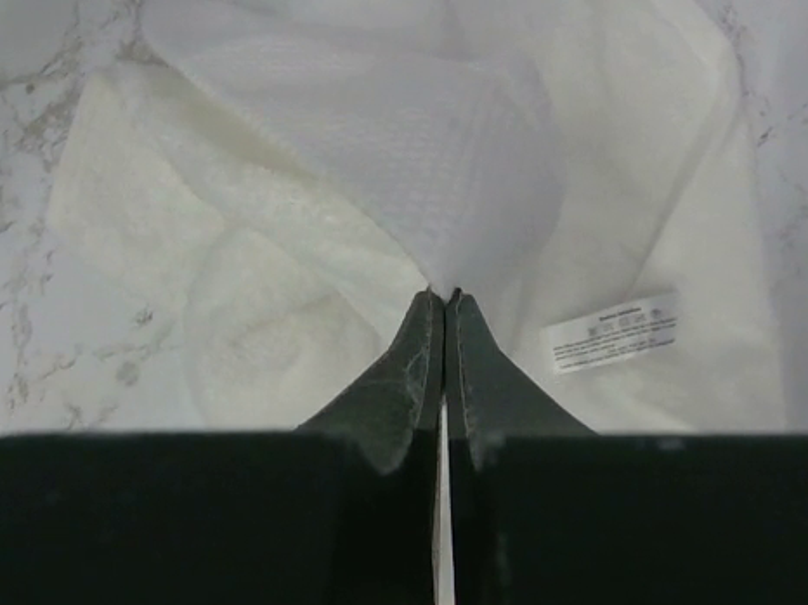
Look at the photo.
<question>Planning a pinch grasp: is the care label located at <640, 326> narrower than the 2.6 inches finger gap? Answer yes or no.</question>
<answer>Yes</answer>
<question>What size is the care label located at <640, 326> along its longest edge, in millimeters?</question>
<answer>69 millimeters</answer>
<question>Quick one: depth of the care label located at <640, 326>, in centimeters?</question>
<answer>35.2 centimeters</answer>
